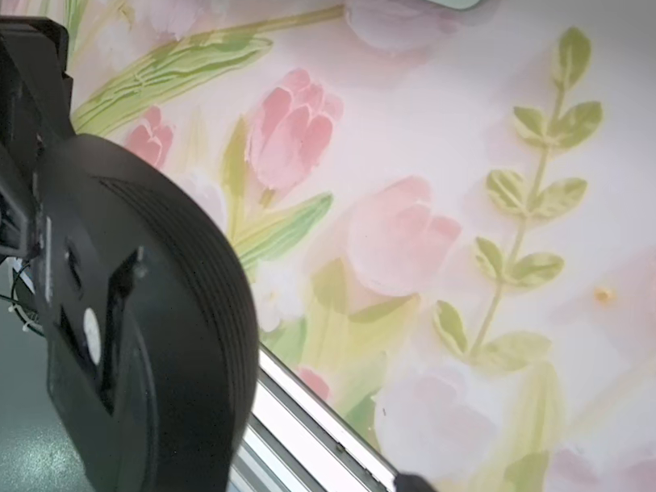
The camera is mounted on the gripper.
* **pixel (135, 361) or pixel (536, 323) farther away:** pixel (536, 323)
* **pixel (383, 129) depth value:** 0.332m
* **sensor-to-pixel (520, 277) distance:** 0.310m
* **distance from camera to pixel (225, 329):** 0.095m
